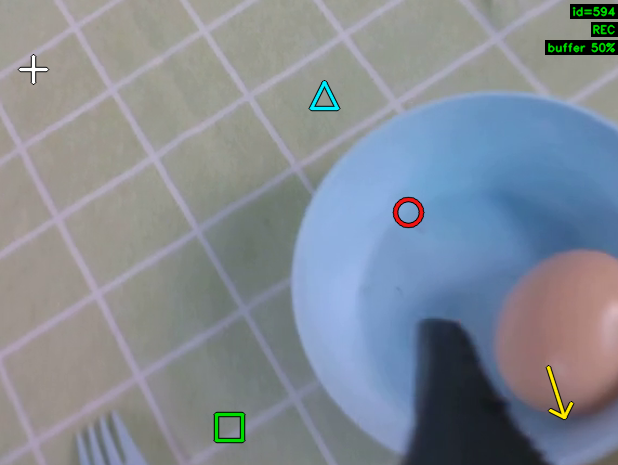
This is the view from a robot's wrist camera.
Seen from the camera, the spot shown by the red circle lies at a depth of 26.4 centimeters.
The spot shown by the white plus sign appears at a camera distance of 33.6 centimeters.
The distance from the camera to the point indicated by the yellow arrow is 21.3 centimeters.
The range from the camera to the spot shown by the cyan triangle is 29.8 centimeters.
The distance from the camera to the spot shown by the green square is 26.5 centimeters.
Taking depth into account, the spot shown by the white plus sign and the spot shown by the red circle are 20.6 centimeters apart.
